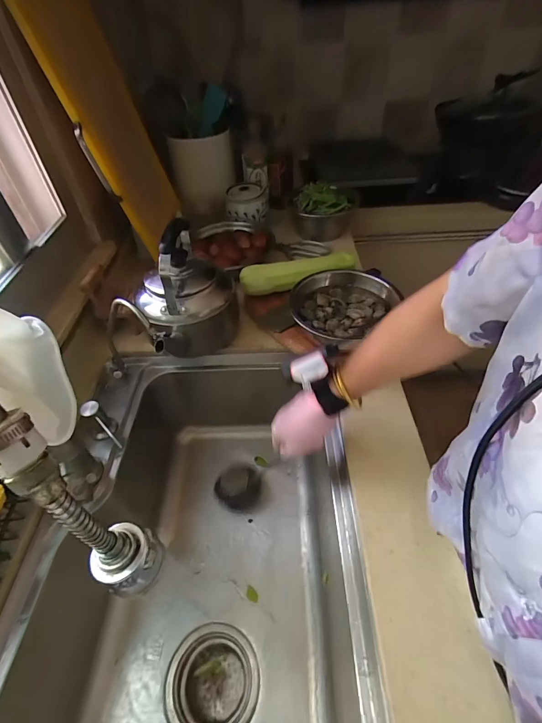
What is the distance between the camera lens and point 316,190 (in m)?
0.907

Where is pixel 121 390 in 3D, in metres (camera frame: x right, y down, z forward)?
(-0.277, 0.054, 0.640)

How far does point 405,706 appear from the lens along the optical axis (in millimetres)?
329

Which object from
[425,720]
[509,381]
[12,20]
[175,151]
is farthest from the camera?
[175,151]

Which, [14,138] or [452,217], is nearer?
[14,138]

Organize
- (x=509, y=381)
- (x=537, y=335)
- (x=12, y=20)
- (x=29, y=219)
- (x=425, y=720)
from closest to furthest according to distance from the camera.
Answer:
(x=537, y=335)
(x=509, y=381)
(x=425, y=720)
(x=12, y=20)
(x=29, y=219)

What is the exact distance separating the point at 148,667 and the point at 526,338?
0.670 m

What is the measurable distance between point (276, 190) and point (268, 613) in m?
1.014

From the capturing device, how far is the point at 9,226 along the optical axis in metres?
0.552

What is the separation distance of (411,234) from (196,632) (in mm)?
1130

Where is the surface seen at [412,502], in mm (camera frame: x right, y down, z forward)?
(185, 184, 453)

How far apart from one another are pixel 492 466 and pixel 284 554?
1.640 ft

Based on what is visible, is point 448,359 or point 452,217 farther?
point 452,217

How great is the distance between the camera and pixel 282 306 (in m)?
0.739

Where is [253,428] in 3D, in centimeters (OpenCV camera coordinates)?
(-3.9, 14.9, 77.2)

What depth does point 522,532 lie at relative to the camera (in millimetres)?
202

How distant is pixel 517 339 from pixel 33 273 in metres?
0.814

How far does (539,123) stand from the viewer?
107.3 cm

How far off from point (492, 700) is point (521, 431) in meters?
0.301

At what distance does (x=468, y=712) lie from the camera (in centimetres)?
32.0

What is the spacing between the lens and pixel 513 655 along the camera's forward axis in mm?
243

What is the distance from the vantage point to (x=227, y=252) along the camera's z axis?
2.712 ft

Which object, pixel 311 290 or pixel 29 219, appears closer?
pixel 311 290
